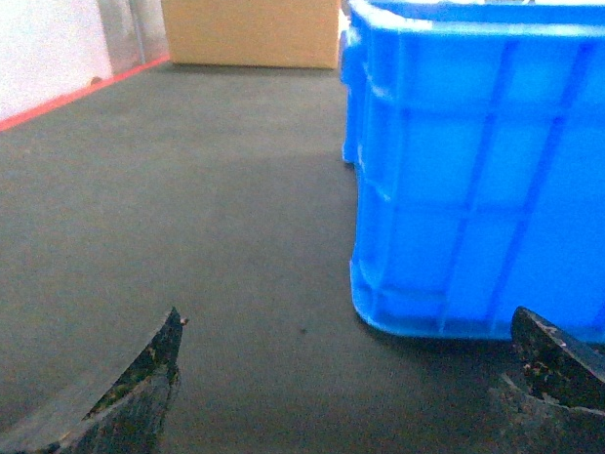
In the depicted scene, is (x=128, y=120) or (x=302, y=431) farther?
(x=128, y=120)

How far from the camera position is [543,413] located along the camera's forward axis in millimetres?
85

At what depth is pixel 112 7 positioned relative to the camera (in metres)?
0.994

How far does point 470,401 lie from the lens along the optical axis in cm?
22.0

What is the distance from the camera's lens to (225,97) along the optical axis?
2.689 ft

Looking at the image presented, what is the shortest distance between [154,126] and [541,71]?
596 millimetres

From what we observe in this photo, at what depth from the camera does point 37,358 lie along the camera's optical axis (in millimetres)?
243

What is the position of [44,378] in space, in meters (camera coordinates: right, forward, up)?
(-0.150, 0.232, -0.088)

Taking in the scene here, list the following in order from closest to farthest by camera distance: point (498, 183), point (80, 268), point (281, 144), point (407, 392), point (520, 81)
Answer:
1. point (520, 81)
2. point (498, 183)
3. point (407, 392)
4. point (80, 268)
5. point (281, 144)

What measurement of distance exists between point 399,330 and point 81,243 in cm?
27.5

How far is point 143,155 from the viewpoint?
20.78 inches

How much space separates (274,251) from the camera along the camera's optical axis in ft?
1.112

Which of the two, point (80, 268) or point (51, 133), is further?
point (51, 133)

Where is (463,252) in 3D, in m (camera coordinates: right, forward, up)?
(0.086, 0.209, -0.014)

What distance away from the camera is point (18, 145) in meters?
0.555

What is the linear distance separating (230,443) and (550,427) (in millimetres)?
164

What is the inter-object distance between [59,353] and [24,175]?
312 mm

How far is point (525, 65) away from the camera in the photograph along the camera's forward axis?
15.1 cm

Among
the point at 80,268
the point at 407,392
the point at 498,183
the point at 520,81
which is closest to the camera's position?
the point at 520,81

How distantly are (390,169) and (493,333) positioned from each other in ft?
0.429

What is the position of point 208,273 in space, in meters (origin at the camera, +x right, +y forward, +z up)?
(-0.073, 0.311, -0.037)

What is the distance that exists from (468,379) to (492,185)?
0.121 meters

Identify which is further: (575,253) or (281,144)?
(281,144)
